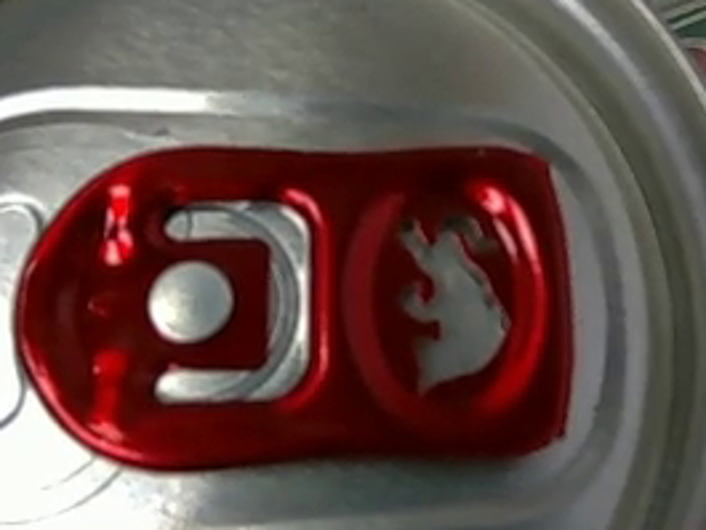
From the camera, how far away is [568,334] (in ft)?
0.19

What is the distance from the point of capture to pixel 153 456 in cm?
5.4

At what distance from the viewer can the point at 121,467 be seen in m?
0.06

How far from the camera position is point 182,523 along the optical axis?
55 mm

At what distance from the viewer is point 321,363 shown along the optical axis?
0.06 meters

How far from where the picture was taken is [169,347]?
5.6 cm

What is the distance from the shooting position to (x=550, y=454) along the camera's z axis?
0.06 metres

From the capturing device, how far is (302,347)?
0.06 meters

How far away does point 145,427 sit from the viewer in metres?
0.06
